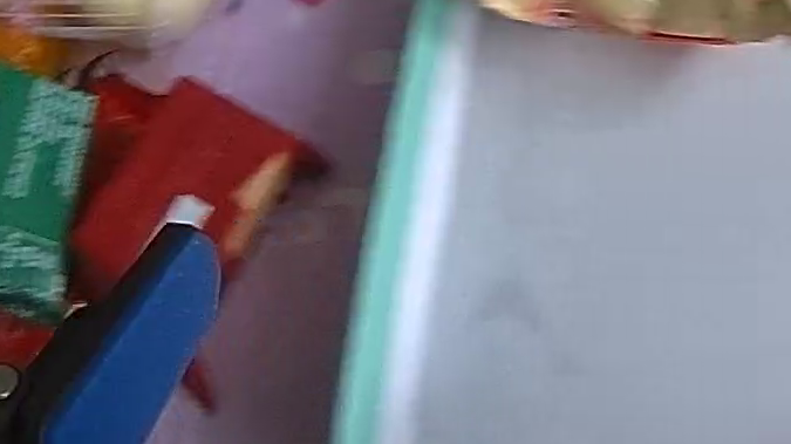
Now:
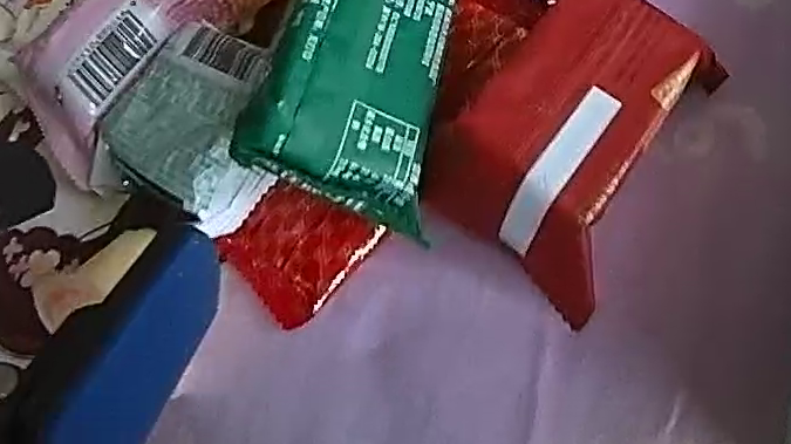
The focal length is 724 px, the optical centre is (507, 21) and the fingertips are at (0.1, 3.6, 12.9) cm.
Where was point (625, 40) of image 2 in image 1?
[211, 147]
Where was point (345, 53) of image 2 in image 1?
out of view
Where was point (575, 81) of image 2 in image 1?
[165, 191]
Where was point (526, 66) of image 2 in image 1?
[130, 180]
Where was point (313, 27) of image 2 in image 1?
out of view
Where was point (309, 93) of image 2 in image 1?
out of view
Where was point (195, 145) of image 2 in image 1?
out of view
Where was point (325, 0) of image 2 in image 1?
out of view
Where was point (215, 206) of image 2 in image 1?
out of view
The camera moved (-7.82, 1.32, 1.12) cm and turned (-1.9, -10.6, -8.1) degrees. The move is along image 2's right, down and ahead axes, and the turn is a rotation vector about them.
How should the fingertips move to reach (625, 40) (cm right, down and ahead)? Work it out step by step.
Same point in image 1: (211, 147)
Lens distortion: too large to triangulate
Depth by eye ≈ 18.4 cm
Right of the camera = (x - centre x) * depth / focal length = (625 - 507) * 18.4 / 724 = 3.0 cm
Down from the camera = (y - centre y) * depth / focal length = (40 - 21) * 18.4 / 724 = 0.5 cm
From the fingertips = (right, down, depth) - fingertips = (3.0, 0.5, 18.4) - (0.1, 3.6, 12.9) = (2.9, -3.1, 5.5) cm
Between the fingers? no
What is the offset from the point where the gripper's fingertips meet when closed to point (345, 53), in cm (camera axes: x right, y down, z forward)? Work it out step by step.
Same point in image 1: out of view, so can't triangulate
Depth by eye ≈ 17.6 cm
Right of the camera = (x - centre x) * depth / focal length = (345 - 507) * 17.6 / 724 = -3.9 cm
Down from the camera = (y - centre y) * depth / focal length = (53 - 21) * 17.6 / 724 = 0.8 cm
From the fingertips = (right, down, depth) - fingertips = (-3.9, 0.8, 17.6) - (0.1, 3.6, 12.9) = (-4.0, -2.8, 4.7) cm
Between the fingers? no
